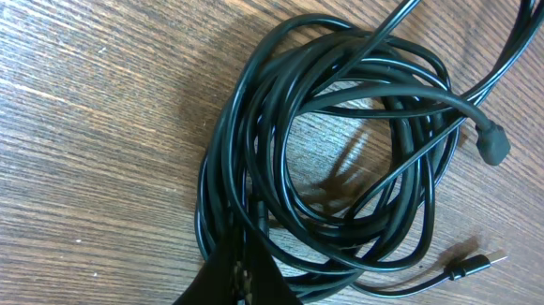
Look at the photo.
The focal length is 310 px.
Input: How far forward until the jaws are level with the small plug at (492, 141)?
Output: It's 0.040 meters.
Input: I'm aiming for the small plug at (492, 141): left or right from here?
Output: I'm going with right.
